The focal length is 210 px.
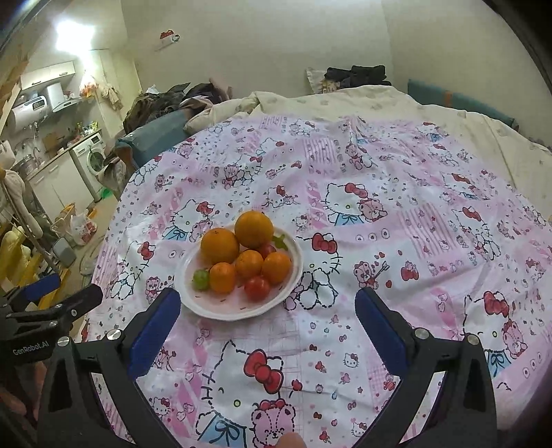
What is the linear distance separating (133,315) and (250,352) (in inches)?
7.79

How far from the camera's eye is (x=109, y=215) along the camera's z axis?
5.557 feet

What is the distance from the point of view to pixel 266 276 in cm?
28.2

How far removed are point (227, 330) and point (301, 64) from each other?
1.695 m

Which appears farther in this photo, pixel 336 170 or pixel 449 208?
pixel 336 170

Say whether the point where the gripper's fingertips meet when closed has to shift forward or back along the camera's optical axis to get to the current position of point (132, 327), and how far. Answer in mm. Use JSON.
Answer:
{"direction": "back", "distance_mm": 59}

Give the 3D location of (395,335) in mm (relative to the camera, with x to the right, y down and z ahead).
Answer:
(49, 41, 64)

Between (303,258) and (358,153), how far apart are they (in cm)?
32.2

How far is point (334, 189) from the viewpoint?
0.430m

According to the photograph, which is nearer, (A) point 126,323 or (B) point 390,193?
(A) point 126,323

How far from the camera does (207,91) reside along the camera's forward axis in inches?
43.63

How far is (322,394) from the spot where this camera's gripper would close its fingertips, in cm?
14.5

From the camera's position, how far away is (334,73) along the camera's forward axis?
3.827 feet

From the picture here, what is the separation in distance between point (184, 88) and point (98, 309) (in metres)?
1.396

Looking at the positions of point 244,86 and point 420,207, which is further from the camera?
point 244,86

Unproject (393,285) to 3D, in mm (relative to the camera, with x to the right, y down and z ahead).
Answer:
(171, 76, 245)

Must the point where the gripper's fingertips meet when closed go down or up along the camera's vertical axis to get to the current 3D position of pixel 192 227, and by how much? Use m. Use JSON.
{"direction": "up", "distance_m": 0.040}

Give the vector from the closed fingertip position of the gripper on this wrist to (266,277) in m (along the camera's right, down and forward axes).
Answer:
(-0.002, 0.028, 0.153)

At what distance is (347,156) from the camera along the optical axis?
1.530 feet

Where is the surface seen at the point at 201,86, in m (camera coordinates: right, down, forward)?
(-0.431, -0.942, 1.122)

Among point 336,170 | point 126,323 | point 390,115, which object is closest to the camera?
point 126,323

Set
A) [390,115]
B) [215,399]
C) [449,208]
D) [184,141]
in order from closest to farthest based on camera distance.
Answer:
[215,399]
[449,208]
[184,141]
[390,115]

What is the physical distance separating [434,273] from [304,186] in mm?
321

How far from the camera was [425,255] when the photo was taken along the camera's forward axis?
252mm

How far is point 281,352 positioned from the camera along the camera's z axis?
216mm

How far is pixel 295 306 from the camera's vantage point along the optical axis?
0.257m

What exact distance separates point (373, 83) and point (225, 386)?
1.692m
